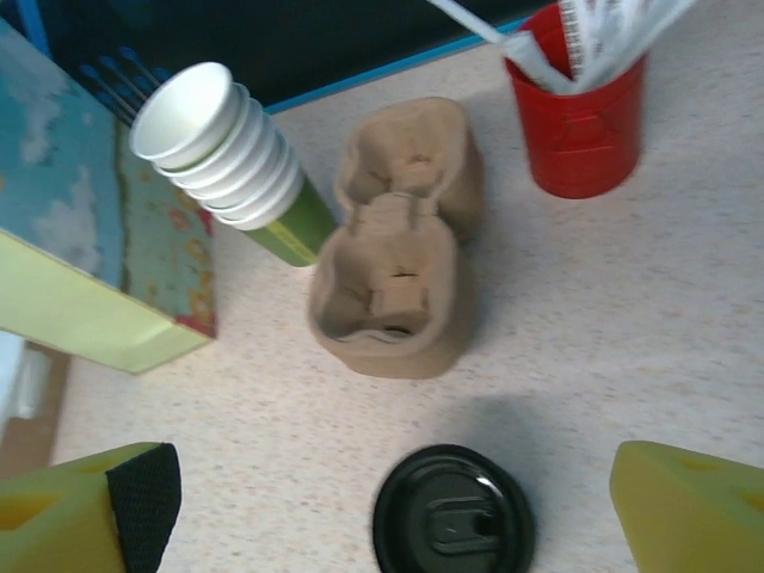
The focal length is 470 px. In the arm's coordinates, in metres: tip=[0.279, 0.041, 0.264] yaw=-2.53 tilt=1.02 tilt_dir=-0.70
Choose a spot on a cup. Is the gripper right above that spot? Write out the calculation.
Cup: pixel (581, 136)
Going straight down, the gripper lands at: (530, 519)
Error right in the image ≈ 0.075 m
Error up in the image ≈ 0.237 m
Image right, in the arm's axes = (cos(yaw), sin(yaw)) = (cos(-2.53), sin(-2.53)) = (-0.819, -0.574)
Image up, in the arm's axes = (-sin(yaw), cos(yaw)) = (0.574, -0.819)
Move = error right × image right + error up × image up = 0.075 × (-0.819, -0.574) + 0.237 × (0.574, -0.819) = (0.075, -0.237) m
Target = tip + move = (0.279, 0.041) + (0.075, -0.237) = (0.354, -0.196) m
Distance to move = √(0.075² + (-0.237)²) = 0.249 m
Lined up (within 0.02 m)? 0.249 ≥ 0.02, so no
